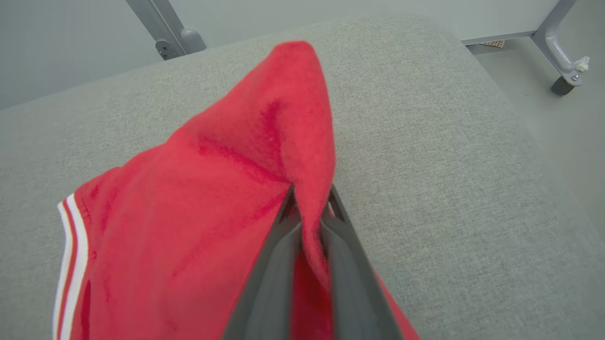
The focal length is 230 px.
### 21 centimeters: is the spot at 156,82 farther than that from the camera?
yes

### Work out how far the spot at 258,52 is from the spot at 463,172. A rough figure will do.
24 centimeters

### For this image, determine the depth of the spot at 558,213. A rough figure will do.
16 centimeters

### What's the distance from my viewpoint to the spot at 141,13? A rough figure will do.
46 centimeters

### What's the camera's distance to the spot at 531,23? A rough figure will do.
63 centimeters

